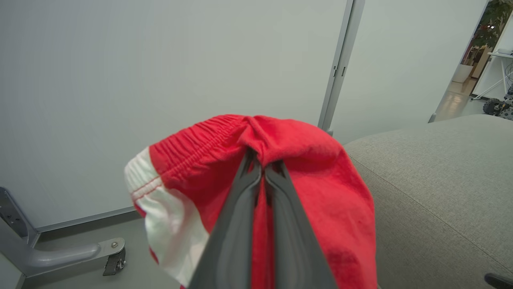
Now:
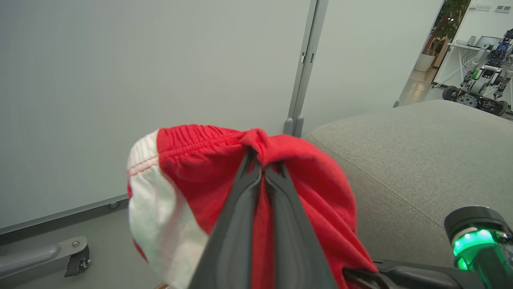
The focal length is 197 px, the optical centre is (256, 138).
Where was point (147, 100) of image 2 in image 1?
[186, 113]
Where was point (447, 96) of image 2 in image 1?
[489, 110]
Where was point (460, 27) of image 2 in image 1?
[502, 36]
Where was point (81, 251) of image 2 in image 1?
[118, 252]
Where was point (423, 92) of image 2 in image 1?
[461, 104]
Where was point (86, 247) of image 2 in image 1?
[123, 248]
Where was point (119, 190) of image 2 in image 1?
hidden
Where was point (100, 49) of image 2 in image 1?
[148, 67]
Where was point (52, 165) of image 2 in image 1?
[99, 170]
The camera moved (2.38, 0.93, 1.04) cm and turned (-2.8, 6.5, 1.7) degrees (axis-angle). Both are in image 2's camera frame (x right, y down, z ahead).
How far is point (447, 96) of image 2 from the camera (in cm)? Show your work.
In image 1: (489, 110)
Lens distortion: too large to triangulate
Depth by eye ≈ 232.5 cm
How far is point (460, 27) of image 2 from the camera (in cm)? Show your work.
In image 1: (502, 36)
Lens distortion: too large to triangulate
Depth by eye ≈ 275.1 cm
